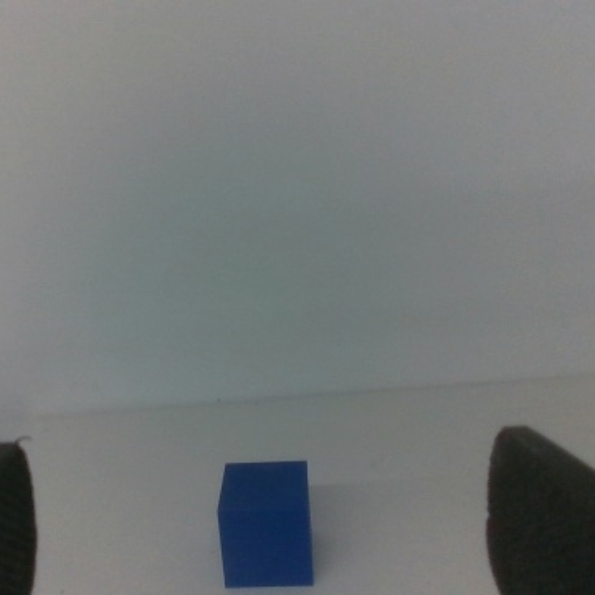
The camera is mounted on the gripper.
- claw tip to the matte blue cube distance: 31 centimeters.
